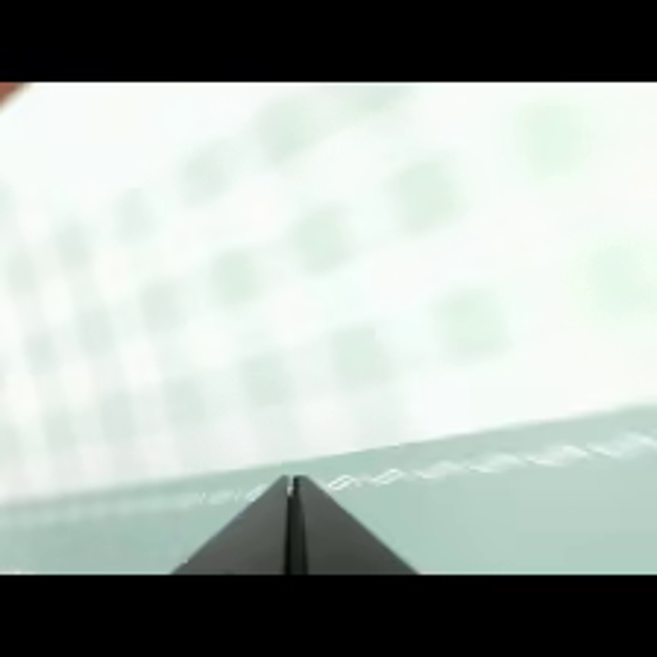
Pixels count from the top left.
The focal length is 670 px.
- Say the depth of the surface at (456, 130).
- roughly 39.9cm
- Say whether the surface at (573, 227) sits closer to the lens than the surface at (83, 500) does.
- yes
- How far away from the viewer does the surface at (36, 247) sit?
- roughly 61.2cm
